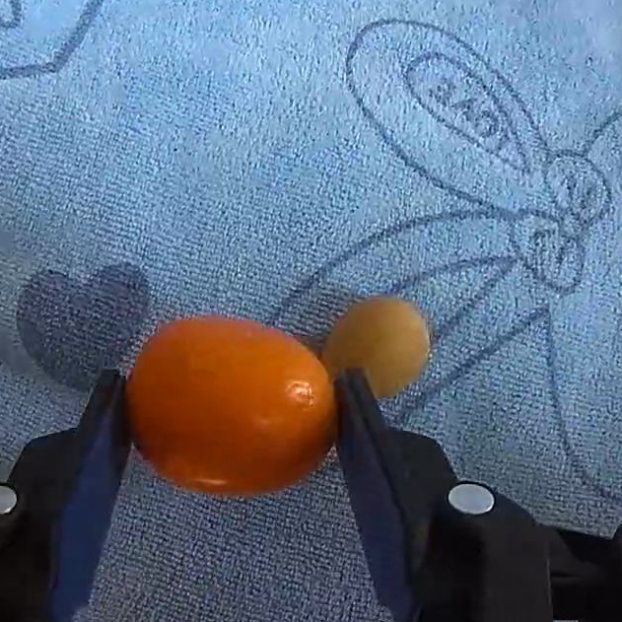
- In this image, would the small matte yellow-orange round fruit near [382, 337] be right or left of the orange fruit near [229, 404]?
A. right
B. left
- A.
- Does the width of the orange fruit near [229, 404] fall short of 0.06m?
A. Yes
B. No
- A.
